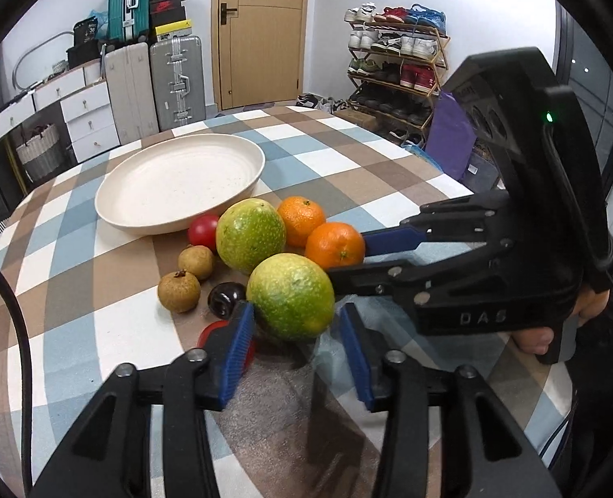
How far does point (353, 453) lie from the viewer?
11.9 cm

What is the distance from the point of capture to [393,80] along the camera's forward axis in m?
1.518

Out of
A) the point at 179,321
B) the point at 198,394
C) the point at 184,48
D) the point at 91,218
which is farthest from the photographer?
the point at 184,48

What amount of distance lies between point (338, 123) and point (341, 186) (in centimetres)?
30.1

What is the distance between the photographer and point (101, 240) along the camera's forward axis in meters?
0.230

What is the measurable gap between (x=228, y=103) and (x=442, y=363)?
291.0cm

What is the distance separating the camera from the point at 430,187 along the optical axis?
36.4 centimetres

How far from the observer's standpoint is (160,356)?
0.154 meters

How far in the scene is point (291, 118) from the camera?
0.544 m

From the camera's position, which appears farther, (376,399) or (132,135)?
(132,135)

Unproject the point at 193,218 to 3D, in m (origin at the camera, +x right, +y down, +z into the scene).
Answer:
(-0.108, -0.028, 0.220)

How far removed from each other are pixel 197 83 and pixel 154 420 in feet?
7.123

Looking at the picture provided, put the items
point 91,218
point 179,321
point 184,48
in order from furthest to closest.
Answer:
point 184,48, point 91,218, point 179,321

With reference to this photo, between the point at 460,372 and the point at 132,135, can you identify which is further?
the point at 132,135

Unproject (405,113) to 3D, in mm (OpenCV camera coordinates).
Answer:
(771, -1037, 1605)

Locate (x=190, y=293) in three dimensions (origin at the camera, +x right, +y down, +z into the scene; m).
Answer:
(-0.087, 0.034, 0.172)

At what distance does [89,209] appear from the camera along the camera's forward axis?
0.269 metres

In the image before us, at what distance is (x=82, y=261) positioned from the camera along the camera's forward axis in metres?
0.204

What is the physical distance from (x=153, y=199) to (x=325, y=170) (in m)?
0.253

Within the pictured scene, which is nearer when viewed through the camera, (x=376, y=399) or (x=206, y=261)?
(x=376, y=399)

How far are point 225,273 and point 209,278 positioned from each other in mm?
16

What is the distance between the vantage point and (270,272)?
0.435 feet
